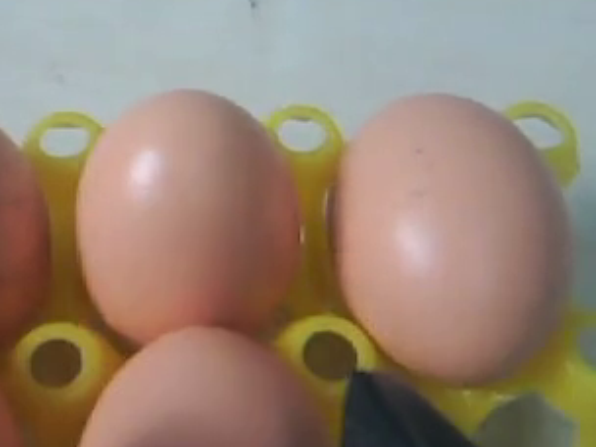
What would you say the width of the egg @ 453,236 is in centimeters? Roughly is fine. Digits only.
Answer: 4
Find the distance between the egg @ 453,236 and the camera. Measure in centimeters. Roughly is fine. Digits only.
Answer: 16
